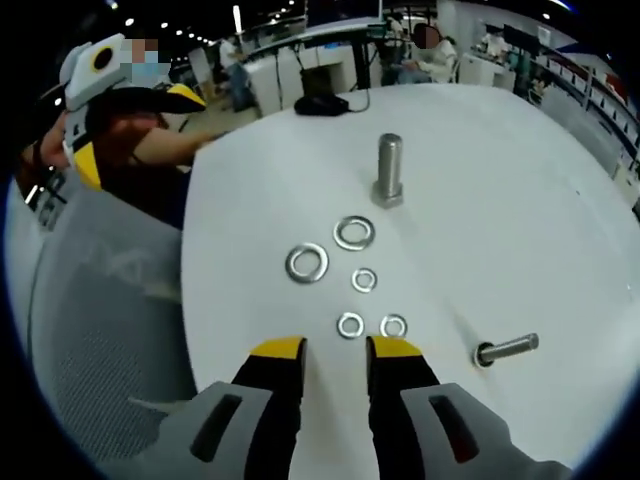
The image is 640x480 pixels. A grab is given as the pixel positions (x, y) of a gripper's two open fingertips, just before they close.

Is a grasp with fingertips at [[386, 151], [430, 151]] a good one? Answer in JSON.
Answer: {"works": false, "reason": "misses"}

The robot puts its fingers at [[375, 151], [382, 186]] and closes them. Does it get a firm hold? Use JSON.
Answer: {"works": true}

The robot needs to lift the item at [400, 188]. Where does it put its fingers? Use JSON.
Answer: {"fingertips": [[360, 170], [420, 170]]}

